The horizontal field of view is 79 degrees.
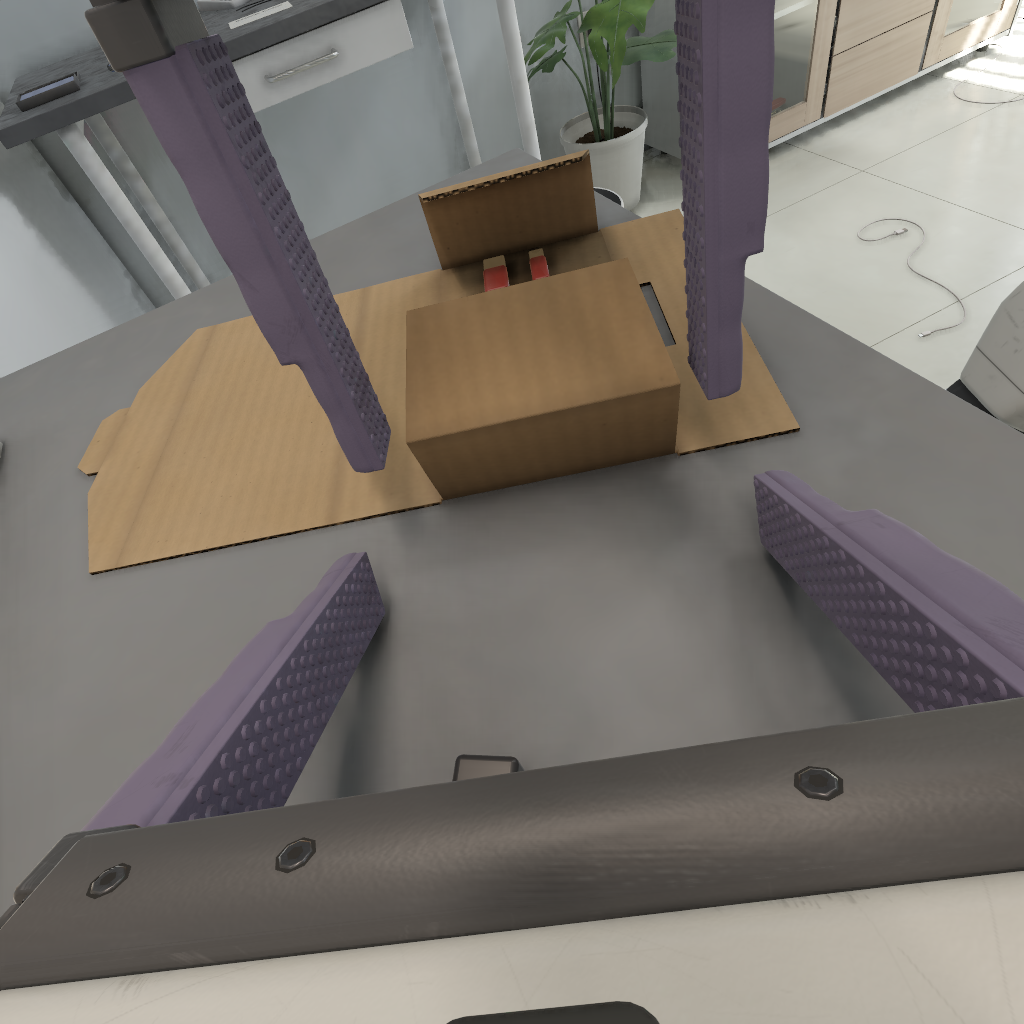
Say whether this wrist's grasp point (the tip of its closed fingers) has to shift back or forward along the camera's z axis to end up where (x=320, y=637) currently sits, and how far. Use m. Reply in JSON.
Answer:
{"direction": "back", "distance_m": 0.042}

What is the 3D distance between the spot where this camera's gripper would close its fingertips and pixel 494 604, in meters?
0.031

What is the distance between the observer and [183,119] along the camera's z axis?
0.142 m

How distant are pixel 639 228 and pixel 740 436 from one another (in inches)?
6.74

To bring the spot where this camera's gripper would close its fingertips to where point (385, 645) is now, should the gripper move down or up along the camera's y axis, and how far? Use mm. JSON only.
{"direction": "down", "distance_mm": 34}

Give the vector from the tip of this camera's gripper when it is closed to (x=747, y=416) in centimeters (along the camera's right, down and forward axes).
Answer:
(7.6, -4.9, 3.4)

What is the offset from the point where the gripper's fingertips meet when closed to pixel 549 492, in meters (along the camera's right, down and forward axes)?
(-0.001, -0.019, 0.035)

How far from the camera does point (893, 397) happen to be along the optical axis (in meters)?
0.234

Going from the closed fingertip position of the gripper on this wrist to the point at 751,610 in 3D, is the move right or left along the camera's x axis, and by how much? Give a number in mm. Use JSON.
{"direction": "right", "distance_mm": 59}

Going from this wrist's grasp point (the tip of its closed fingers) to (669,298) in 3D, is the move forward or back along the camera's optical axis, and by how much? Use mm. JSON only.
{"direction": "forward", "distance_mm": 93}

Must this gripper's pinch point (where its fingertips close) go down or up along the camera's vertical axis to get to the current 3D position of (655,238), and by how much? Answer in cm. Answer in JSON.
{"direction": "up", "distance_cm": 16.0}

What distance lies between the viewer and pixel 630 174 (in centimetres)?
187.7

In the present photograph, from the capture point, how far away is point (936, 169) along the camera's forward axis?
175.2 centimetres

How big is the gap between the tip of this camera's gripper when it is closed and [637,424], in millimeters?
52

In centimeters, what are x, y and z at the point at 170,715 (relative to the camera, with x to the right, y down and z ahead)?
(-11.9, 7.1, 21.5)

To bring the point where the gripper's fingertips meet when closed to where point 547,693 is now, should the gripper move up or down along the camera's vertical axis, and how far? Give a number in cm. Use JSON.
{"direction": "down", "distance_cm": 4.4}

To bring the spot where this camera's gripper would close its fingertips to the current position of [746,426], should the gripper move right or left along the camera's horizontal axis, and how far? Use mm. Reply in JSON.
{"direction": "right", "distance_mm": 74}

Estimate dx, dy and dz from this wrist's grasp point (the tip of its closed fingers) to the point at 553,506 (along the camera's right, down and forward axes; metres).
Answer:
(0.000, -0.014, 0.030)
